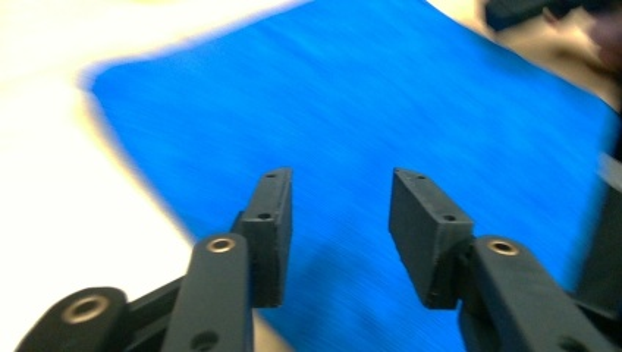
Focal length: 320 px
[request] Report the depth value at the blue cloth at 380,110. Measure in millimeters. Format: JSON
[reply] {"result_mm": 204}
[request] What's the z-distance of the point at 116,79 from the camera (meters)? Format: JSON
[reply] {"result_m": 0.176}
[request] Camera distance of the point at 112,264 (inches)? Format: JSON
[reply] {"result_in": 4.9}
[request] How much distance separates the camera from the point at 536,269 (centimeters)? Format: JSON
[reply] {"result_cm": 6.1}
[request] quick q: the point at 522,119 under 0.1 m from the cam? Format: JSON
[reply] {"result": false}
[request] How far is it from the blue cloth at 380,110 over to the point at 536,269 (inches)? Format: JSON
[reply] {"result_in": 6.1}
